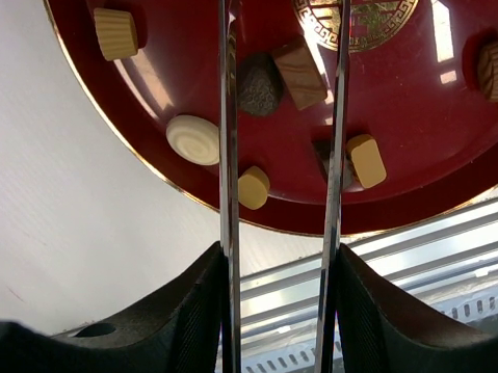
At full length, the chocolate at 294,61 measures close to 34 millimetres.
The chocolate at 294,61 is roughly 20 millimetres across.
